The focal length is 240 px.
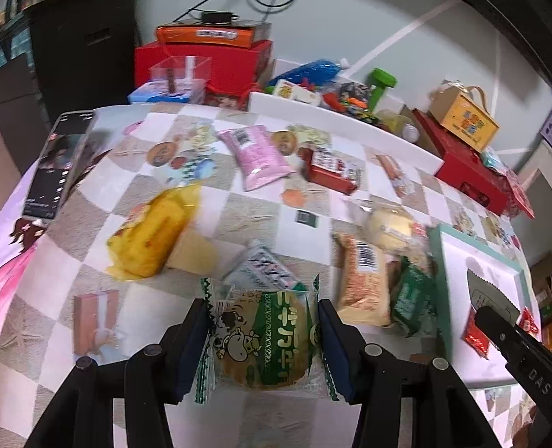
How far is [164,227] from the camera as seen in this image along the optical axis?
0.591ft

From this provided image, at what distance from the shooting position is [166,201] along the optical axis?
7.36 inches

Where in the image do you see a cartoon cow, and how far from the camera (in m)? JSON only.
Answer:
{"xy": [236, 345], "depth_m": 0.089}

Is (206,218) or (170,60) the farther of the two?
(170,60)

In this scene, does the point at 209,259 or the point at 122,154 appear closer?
the point at 209,259

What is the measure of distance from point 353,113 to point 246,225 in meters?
0.427

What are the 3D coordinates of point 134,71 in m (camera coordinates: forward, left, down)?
(0.428, 0.335, -0.387)

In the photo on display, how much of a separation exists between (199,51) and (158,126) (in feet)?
0.808

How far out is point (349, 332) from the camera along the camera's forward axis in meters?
0.083

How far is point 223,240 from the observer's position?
23.2 centimetres

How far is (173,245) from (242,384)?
0.135 m

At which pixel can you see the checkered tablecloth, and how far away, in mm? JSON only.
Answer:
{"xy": [64, 256], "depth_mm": 166}

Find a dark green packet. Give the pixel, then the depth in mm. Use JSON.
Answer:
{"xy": [413, 300], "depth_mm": 208}

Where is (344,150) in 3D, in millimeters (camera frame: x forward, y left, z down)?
(359, -108, -116)

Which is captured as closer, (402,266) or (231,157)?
(402,266)

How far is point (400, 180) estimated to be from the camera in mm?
359

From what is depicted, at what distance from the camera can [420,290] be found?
218 millimetres

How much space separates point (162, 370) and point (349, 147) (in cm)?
38.6

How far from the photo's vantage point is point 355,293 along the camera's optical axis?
0.199 metres

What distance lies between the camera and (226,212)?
0.253 meters
